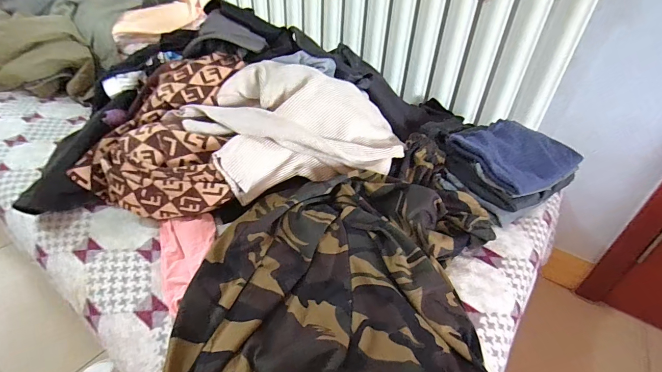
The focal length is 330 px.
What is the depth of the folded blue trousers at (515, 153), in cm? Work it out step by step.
Opposite edges: (458, 131), (562, 180)
Actual size ≈ 25.8 cm
Size in the image = sqrt((562 - 458)^2 + (180 - 131)^2) = 115 px
Distance = focal length * actual size / size in the image = 330 * 25.8 / 115 = 74.0 cm
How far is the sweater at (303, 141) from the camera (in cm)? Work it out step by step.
Opposite edges: (177, 112), (402, 156)
Actual size ≈ 43.3 cm
Size in the image = sqrt((402 - 177)^2 + (156 - 112)^2) = 229 px
Distance = focal length * actual size / size in the image = 330 * 43.3 / 229 = 62.4 cm
